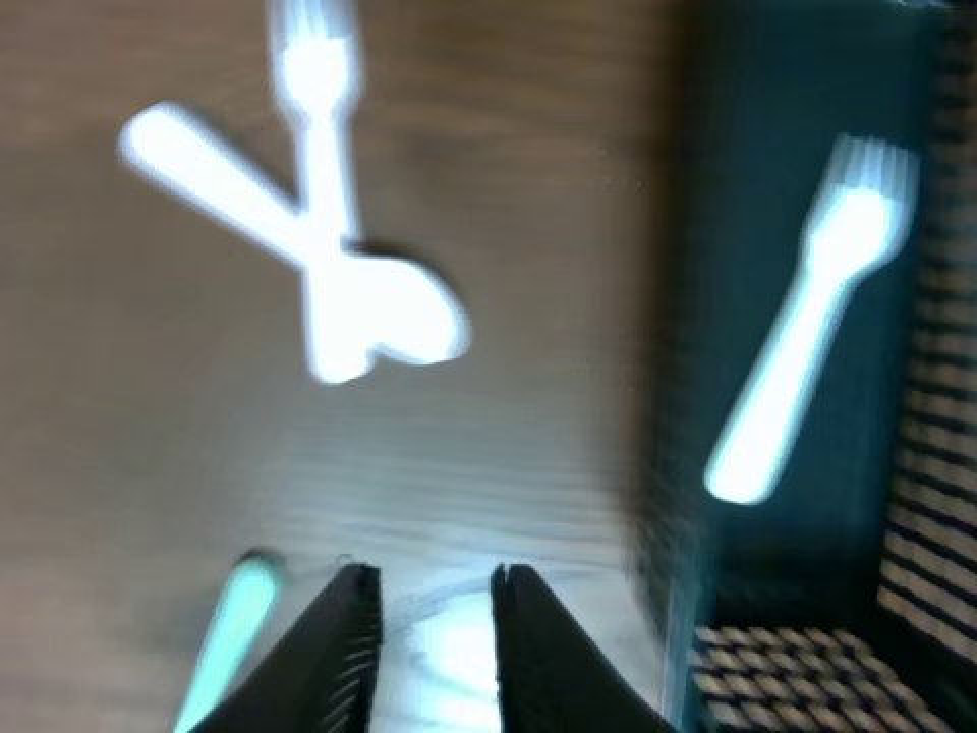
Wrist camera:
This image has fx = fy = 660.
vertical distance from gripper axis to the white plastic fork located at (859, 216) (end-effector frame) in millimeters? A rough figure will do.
up: 9 mm
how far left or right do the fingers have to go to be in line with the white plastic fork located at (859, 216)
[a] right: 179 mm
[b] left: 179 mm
a
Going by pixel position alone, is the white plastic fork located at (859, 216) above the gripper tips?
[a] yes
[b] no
a
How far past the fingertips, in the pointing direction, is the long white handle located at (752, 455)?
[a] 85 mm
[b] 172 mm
b
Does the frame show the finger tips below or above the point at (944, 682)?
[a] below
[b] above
b
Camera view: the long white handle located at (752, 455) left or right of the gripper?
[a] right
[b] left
a
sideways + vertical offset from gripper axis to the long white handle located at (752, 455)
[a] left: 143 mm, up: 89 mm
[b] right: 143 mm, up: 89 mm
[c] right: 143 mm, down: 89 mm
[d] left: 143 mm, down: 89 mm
c
